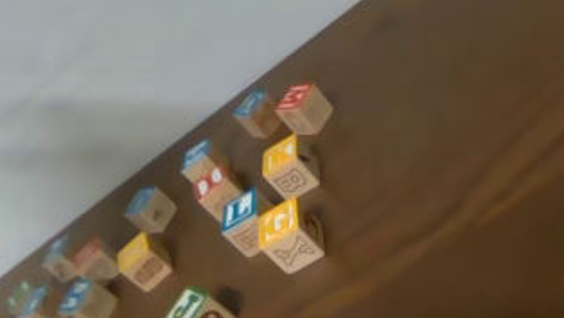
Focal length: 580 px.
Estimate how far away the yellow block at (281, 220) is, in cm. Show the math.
Physical span ≈ 2.9 cm
Opposite edges: (259, 234), (297, 211)
Span in pixels = sqrt((297 - 259)^2 + (234 - 211)^2) = 44 px
Depth = focal length * physical span / span in pixels = 580 * 2.9 / 44 = 38.2 cm
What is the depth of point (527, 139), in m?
0.322
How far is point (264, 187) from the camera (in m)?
0.459
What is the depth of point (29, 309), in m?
0.509
